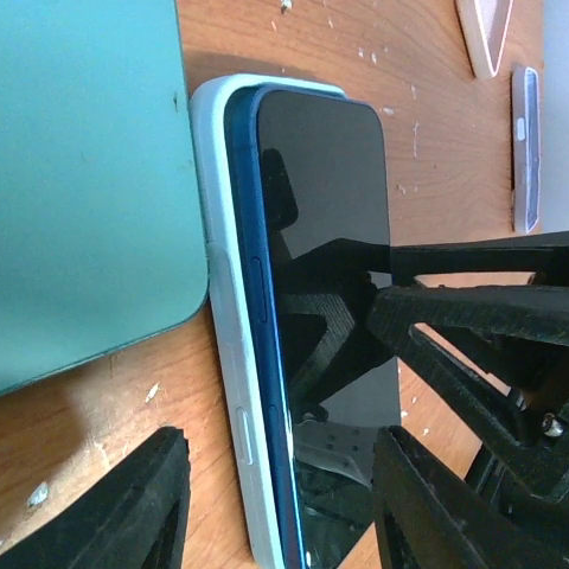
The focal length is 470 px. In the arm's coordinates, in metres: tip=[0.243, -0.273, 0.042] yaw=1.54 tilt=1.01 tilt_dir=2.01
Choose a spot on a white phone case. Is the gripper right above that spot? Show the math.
White phone case: at (213, 94)
Going straight down, the gripper lands at: (166, 423)
Error right in the image ~ 0.005 m
Error up in the image ~ 0.079 m
Image right, in the arm's axes = (cos(yaw), sin(yaw)) = (cos(1.54), sin(1.54)) = (0.031, 1.000)
Image up, in the arm's axes = (-sin(yaw), cos(yaw)) = (-1.000, 0.031)
Move = error right * image right + error up * image up = 0.005 * (0.031, 1.000) + 0.079 * (-1.000, 0.031) = (-0.079, 0.007) m
New position = tip + move = (0.243, -0.273) + (-0.079, 0.007) = (0.164, -0.266) m
Length of the move = sqrt((-0.079)**2 + 0.007**2) = 0.079 m
Lined up (within 0.02 m)? 0.079 >= 0.02, so no
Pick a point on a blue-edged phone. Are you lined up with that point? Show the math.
Blue-edged phone: at (306, 148)
Going straight down, the gripper lands at: (166, 423)
Error right in the image ~ 0.033 m
Error up in the image ~ 0.071 m
Image right, in the arm's axes = (cos(yaw), sin(yaw)) = (cos(1.54), sin(1.54)) = (0.031, 1.000)
Image up, in the arm's axes = (-sin(yaw), cos(yaw)) = (-1.000, 0.031)
Move = error right * image right + error up * image up = 0.033 * (0.031, 1.000) + 0.071 * (-1.000, 0.031) = (-0.070, 0.035) m
New position = tip + move = (0.243, -0.273) + (-0.070, 0.035) = (0.173, -0.238) m
Length of the move = sqrt((-0.070)**2 + 0.035**2) = 0.078 m
Lined up (within 0.02 m)? 0.078 >= 0.02, so no
